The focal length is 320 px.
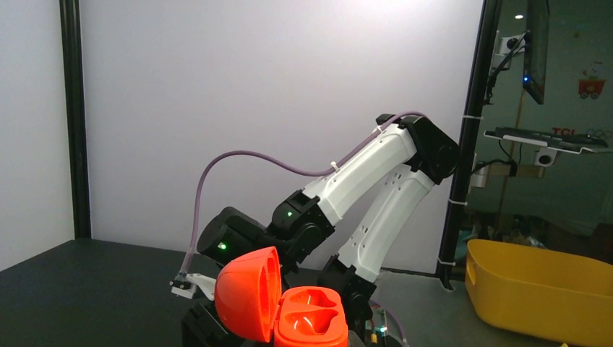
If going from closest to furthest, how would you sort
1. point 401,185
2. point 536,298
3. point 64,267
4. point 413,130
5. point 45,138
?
1. point 413,130
2. point 401,185
3. point 536,298
4. point 64,267
5. point 45,138

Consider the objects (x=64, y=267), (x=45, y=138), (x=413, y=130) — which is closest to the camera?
(x=413, y=130)

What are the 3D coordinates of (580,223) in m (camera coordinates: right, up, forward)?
(2.246, -0.396, 2.576)

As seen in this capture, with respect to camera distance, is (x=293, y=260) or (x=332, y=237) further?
(x=332, y=237)

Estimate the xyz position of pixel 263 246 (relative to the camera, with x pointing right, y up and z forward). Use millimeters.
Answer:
(-60, -93, 411)

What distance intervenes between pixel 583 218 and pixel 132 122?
10.730 feet

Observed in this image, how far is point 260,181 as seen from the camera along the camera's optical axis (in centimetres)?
85.1

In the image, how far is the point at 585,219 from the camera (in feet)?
8.410

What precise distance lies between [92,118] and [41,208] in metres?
0.270

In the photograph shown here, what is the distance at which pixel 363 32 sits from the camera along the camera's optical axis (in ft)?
2.447

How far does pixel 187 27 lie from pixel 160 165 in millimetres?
374

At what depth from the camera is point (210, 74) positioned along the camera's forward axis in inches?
31.93

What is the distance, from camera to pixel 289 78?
0.789 m

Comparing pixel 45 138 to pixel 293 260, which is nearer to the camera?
pixel 293 260

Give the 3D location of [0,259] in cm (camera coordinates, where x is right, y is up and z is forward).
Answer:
(-70.7, -19.2, 71.4)

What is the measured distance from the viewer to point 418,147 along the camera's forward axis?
474mm

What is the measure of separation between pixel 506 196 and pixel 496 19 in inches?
93.78

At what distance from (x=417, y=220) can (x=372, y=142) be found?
1.357ft

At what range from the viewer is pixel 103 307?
0.596 meters

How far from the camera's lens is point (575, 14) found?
2.122 metres

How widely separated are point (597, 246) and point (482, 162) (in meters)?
2.782

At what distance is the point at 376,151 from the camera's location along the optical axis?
0.460m
